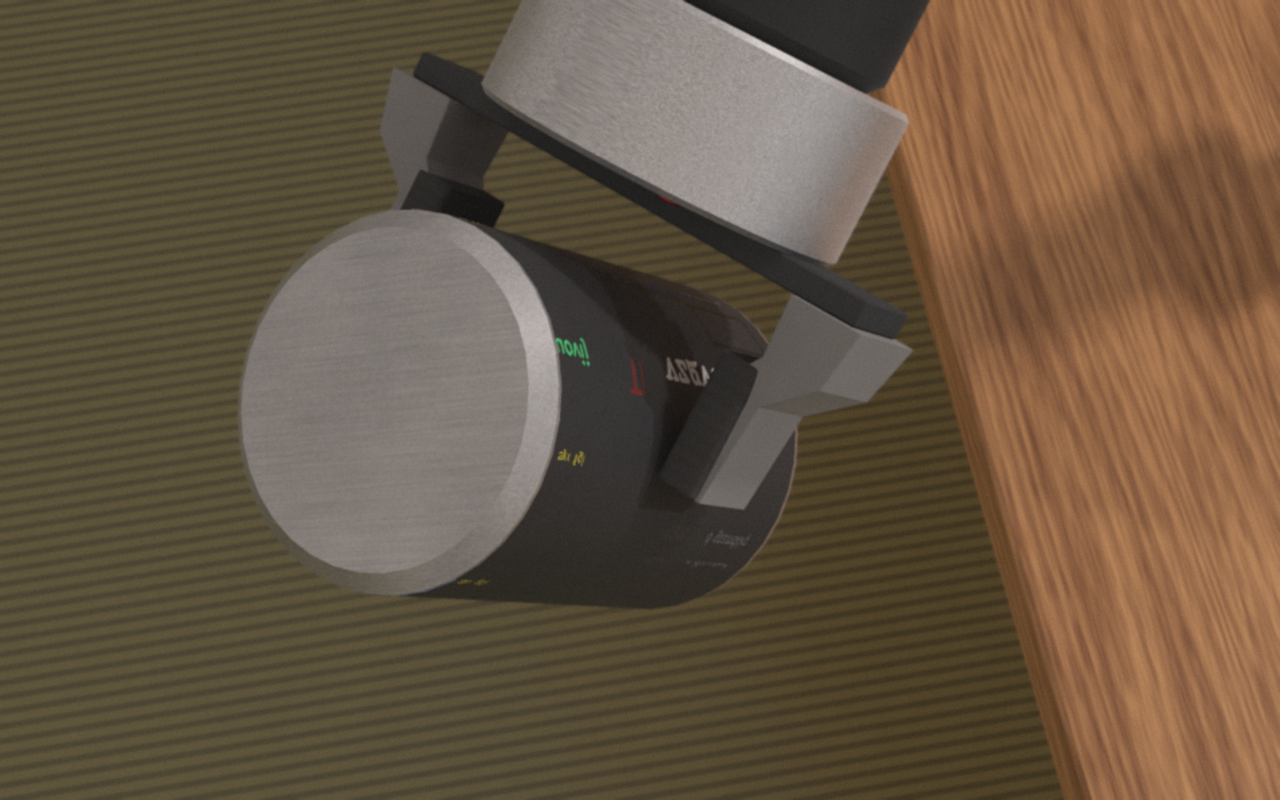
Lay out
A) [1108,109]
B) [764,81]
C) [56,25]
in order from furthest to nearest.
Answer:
[56,25], [1108,109], [764,81]

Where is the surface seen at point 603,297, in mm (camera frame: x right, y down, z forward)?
(-7, -20, 487)

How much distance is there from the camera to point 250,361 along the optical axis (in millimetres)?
487

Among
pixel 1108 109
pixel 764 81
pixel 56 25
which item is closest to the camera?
pixel 764 81

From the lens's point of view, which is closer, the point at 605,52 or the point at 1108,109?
the point at 605,52

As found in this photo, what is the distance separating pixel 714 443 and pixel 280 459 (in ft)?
0.28

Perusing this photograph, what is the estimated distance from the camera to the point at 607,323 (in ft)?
1.58

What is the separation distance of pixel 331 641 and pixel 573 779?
0.18 m

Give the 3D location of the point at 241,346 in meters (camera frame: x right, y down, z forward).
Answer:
(-0.273, -0.037, 1.707)

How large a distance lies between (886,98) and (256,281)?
33.07 inches

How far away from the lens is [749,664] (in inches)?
62.75

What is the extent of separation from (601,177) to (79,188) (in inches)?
52.33

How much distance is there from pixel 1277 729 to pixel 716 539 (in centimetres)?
38.7

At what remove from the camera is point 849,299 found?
1.559ft

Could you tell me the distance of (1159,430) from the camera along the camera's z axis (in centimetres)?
90.4

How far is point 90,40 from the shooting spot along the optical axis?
183.5cm

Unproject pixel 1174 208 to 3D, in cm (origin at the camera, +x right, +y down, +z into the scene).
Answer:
(20.4, -7.3, 95.2)

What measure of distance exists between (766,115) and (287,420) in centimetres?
10.9

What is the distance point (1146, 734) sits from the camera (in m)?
0.85

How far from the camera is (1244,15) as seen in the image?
998mm

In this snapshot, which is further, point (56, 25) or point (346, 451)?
point (56, 25)

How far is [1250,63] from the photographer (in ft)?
3.23
